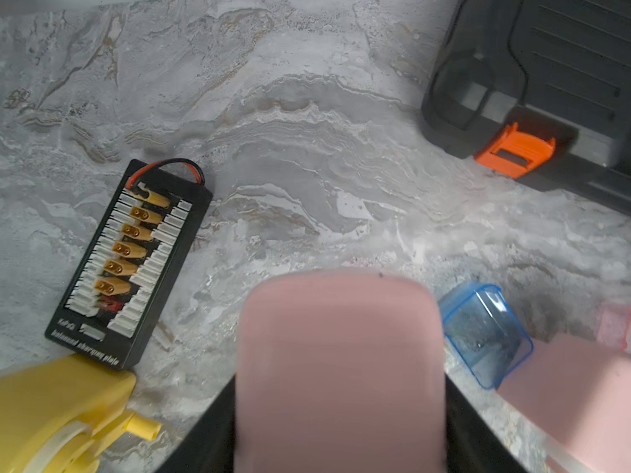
Which is nearer to the camera, would you say: the surface at <16, 53> or the surface at <83, 272>? The surface at <83, 272>.
Which is nearer to the camera, would you say: the surface at <552, 162> or the black charging board @ <127, 263>? The surface at <552, 162>.
What's the straight distance from the black charging board @ <127, 263> over to the surface at <612, 218> (inches)? Round it. ~16 inches.
Looking at this photo, what's the depth of the surface at <499, 194> (inches)? Round it. ~9 inches.
Find the distance between the surface at <26, 347> and the camera. Answer in inches. Round it. ~10 inches.
